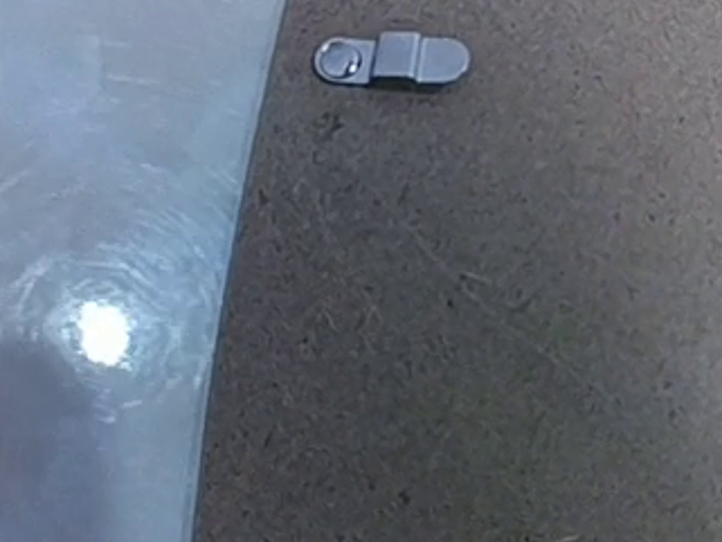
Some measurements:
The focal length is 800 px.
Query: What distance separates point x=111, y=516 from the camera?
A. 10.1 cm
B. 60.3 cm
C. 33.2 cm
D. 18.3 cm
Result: A.
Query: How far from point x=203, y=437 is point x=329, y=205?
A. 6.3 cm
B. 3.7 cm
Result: B.
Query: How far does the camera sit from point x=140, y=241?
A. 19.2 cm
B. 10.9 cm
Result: B.
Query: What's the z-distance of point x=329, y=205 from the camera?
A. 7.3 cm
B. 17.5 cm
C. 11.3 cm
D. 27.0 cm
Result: C.
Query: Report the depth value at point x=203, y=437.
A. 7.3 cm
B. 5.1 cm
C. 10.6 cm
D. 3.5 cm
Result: C.
